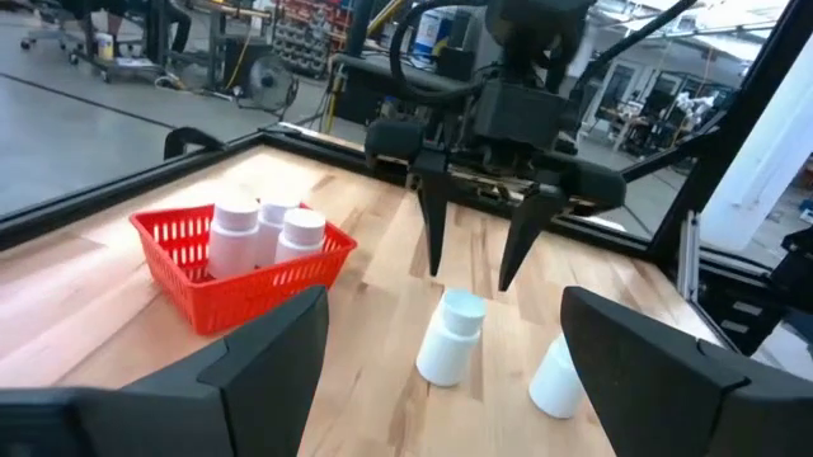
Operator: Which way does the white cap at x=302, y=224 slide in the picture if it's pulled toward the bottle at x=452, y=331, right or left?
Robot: right
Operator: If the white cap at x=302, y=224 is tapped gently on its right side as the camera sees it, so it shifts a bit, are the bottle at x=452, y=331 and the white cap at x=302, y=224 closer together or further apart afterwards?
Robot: further apart
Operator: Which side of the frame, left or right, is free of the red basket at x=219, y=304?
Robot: right
